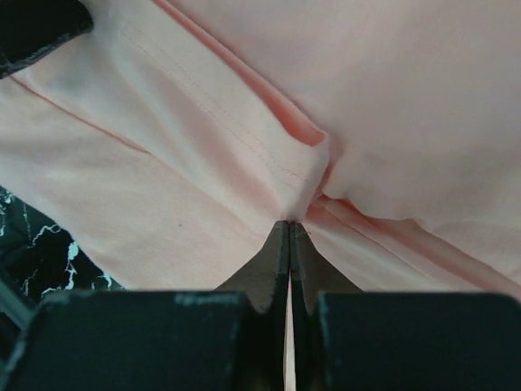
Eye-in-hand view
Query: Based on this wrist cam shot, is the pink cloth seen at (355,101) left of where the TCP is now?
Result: No.
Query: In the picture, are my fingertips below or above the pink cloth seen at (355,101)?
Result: Below.
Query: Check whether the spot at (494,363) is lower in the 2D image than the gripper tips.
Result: Yes.
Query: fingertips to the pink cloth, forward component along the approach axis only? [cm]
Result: 3.9
